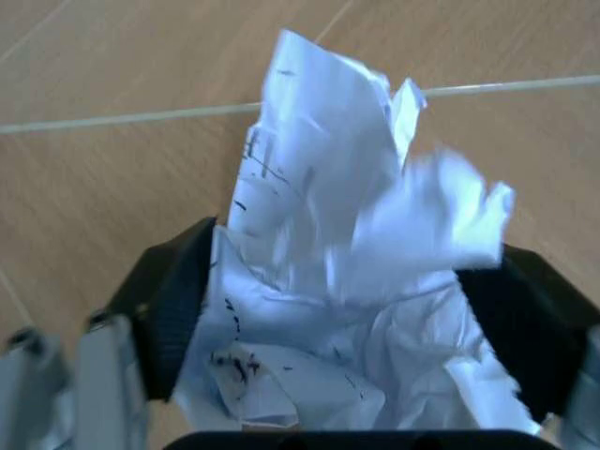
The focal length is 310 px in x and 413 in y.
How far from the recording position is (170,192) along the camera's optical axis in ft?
0.536

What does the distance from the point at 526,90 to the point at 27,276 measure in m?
0.282

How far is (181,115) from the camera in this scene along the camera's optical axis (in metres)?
0.176

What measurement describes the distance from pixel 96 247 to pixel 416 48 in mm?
200

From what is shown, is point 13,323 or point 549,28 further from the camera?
point 549,28

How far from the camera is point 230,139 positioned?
171 mm

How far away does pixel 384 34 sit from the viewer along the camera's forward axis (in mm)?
186

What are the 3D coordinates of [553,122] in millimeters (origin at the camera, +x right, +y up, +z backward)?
(141, 43, -167)

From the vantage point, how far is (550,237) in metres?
0.151

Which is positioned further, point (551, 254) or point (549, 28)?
point (549, 28)

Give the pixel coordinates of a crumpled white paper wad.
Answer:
[347,281]

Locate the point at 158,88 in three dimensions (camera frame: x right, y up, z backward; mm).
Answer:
(-84, 62, -181)

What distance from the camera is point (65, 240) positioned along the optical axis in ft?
0.519

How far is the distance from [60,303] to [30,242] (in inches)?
1.32

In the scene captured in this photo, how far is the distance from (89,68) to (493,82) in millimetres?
244

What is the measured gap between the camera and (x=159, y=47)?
0.620 ft

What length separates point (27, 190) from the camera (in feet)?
0.546
